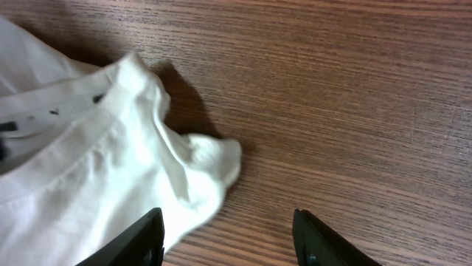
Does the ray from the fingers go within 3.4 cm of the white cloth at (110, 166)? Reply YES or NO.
NO
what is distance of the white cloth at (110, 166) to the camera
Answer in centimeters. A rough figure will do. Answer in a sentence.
Along the camera's viewing axis, the white cloth at (110, 166) is 15 cm out.
